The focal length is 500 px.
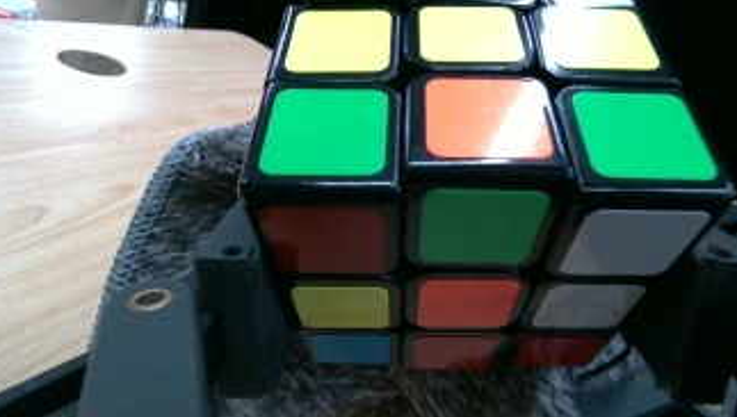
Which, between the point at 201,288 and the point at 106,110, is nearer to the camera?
the point at 201,288

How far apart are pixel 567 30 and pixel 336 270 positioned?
54mm

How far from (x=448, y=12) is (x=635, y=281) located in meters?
0.054

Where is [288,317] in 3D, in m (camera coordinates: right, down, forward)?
(-0.014, 0.020, 0.091)

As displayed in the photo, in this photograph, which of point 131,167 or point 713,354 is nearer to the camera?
point 713,354

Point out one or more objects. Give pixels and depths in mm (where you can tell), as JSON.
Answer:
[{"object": "cube", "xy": [475, 153], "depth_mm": 64}, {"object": "cloth", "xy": [179, 187]}]

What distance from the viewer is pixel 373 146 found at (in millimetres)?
67

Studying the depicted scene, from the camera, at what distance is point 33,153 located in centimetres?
28.8

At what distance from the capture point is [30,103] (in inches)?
13.01

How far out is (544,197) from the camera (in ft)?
0.211

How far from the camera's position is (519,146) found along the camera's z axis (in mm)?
65

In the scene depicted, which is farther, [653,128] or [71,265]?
[71,265]

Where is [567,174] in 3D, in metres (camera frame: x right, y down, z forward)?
(0.026, -0.004, 0.062)

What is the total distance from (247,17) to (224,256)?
1.548 meters

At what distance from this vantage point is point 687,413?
11.7 cm

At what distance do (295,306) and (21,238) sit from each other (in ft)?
0.672

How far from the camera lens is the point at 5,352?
188mm

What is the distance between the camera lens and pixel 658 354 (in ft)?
0.257
